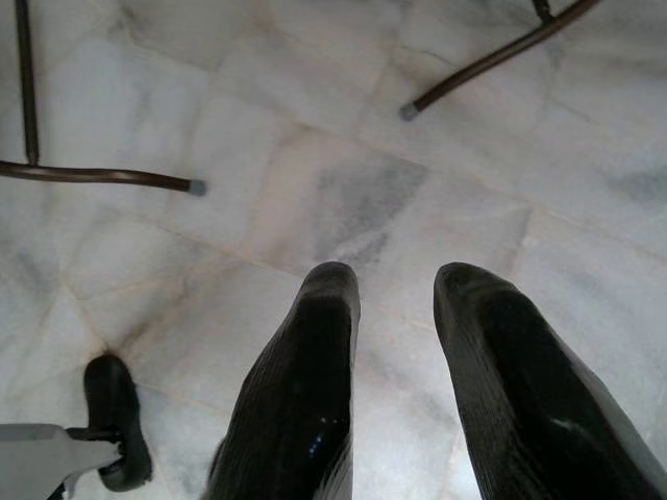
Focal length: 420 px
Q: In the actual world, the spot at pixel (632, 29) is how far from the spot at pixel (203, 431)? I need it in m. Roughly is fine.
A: 1.05
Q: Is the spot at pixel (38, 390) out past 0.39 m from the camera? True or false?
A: true
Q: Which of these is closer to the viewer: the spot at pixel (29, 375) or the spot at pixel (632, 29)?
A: spot at pixel (29, 375)
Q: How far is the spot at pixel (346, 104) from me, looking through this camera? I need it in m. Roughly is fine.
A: 0.74
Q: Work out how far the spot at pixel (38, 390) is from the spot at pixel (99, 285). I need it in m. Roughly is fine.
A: 0.18
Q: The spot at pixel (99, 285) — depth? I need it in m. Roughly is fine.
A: 0.68
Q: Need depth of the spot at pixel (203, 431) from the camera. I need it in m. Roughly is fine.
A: 0.63
